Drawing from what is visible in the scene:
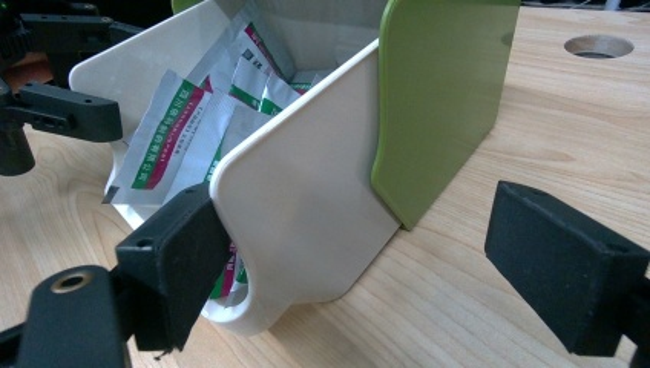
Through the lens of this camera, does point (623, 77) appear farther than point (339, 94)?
Yes

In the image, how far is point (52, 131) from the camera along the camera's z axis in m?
0.161

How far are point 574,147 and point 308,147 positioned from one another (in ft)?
0.685

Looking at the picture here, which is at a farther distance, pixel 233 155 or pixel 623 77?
pixel 623 77

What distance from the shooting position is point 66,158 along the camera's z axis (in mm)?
325

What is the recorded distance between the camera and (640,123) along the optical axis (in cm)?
21.9

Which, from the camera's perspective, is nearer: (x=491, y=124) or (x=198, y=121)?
(x=198, y=121)

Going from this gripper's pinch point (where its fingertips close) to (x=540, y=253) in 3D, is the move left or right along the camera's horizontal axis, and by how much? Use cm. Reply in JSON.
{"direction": "right", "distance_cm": 4.2}

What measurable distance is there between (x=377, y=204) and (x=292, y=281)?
5.8 cm

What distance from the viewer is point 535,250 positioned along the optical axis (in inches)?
3.12

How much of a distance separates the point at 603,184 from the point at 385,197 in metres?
0.141

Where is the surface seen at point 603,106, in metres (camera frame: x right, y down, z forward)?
(0.200, -0.055, 0.237)

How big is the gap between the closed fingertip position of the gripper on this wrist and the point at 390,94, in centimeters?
4.1

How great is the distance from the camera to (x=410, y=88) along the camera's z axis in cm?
12.8

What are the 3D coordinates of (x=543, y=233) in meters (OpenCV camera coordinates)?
(0.050, 0.012, 0.076)

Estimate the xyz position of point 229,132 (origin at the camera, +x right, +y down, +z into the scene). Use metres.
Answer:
(-0.049, -0.026, 0.171)

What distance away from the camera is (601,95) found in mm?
246

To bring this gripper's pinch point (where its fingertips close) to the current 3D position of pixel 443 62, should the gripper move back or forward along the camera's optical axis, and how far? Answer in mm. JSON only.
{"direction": "forward", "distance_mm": 29}

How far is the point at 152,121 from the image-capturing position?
15.4cm

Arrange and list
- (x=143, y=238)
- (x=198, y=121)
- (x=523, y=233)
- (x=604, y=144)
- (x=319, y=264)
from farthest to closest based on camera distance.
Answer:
1. (x=604, y=144)
2. (x=198, y=121)
3. (x=319, y=264)
4. (x=523, y=233)
5. (x=143, y=238)

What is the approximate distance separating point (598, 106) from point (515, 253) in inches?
8.83

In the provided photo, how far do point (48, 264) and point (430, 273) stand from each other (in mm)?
250

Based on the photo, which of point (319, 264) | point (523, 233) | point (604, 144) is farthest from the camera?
point (604, 144)

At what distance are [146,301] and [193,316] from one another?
0.042 feet

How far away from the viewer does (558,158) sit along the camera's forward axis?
211mm

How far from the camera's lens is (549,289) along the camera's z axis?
7.5 centimetres

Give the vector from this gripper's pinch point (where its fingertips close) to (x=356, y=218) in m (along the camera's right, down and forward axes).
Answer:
(0.004, 0.007, 0.022)
